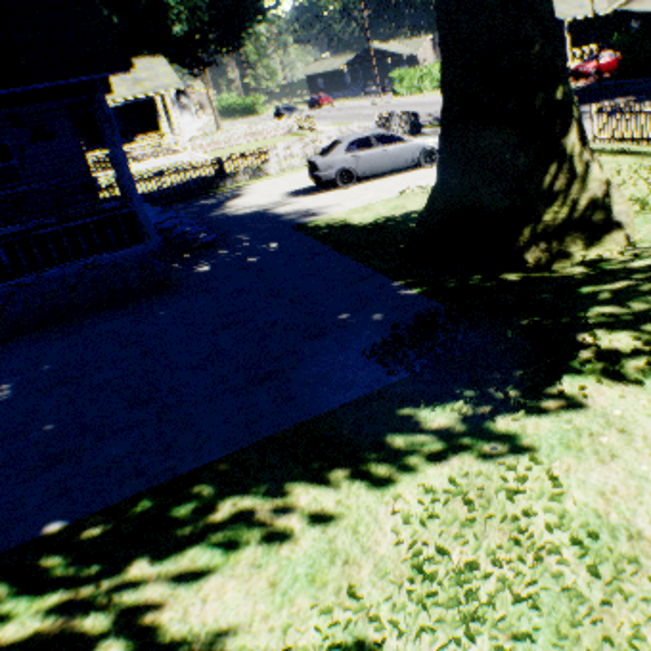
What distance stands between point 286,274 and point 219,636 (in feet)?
28.4

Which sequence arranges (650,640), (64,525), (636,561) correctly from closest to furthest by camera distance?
1. (650,640)
2. (636,561)
3. (64,525)

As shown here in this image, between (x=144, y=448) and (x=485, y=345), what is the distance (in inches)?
166

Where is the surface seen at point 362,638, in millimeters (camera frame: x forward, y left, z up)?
(4406, -300, -2096)

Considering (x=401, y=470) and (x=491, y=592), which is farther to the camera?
(x=401, y=470)

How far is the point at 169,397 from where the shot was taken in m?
8.90

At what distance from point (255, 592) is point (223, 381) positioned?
403 cm

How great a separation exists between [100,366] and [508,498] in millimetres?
7454

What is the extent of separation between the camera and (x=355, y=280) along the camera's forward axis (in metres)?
11.5

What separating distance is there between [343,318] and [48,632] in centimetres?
559

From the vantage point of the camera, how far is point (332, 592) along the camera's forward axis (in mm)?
4925

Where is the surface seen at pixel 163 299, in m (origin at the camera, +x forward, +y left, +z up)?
(13.30, 3.15, 0.60)

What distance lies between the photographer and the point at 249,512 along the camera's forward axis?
6.12 metres

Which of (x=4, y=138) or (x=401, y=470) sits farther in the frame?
(x=4, y=138)

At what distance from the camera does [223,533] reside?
5.96 metres

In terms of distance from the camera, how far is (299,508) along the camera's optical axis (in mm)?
5945

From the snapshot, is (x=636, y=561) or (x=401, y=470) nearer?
(x=636, y=561)

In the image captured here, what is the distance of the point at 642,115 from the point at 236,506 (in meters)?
15.9

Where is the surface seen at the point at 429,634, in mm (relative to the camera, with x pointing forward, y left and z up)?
(4310, -744, -2070)

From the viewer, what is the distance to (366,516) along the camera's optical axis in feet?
18.3

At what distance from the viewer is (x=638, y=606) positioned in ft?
13.0

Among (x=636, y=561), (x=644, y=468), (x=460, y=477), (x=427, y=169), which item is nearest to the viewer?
(x=636, y=561)

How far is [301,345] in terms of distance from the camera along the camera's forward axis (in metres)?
9.35
